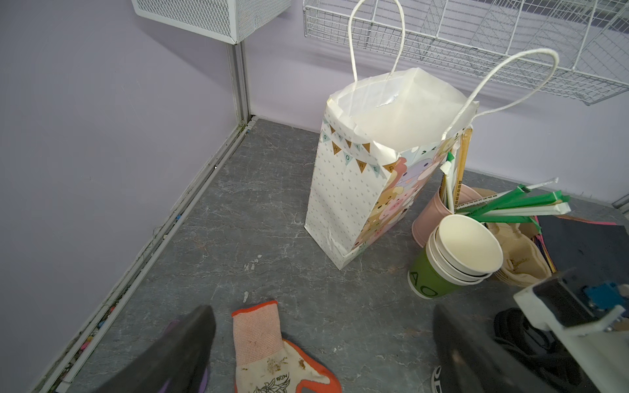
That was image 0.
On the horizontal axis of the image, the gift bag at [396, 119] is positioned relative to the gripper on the right.
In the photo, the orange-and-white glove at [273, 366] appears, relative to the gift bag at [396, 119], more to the left.
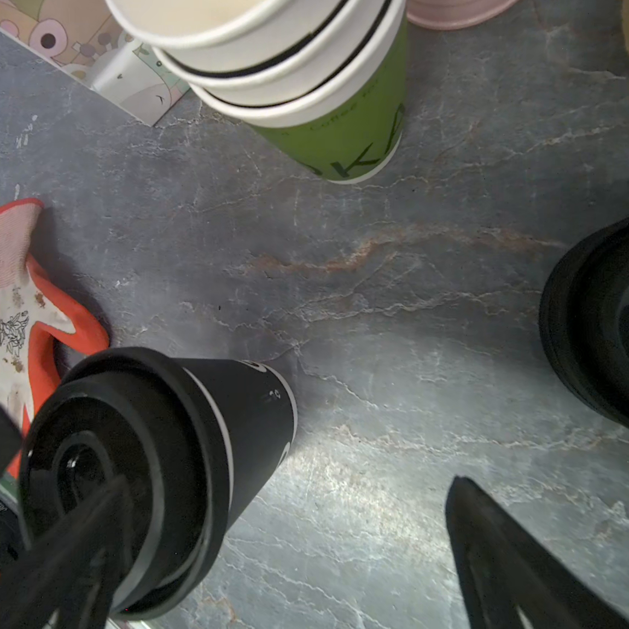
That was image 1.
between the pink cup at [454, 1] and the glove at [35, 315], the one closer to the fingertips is the pink cup.
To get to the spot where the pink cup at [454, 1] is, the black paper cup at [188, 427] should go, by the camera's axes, 0.118 meters to the right, 0.180 meters up and 0.071 meters forward.
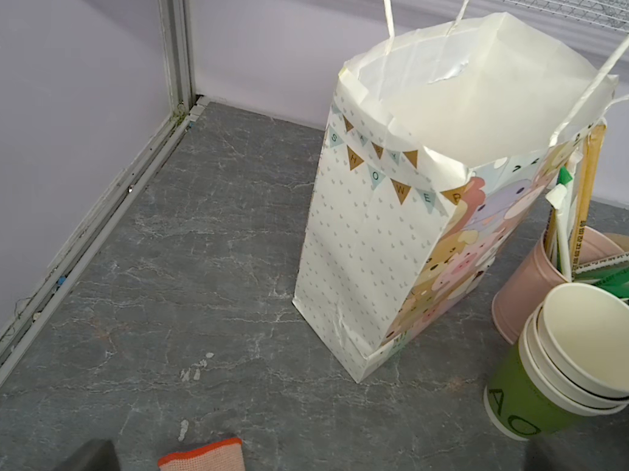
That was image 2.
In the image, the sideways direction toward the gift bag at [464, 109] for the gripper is right.
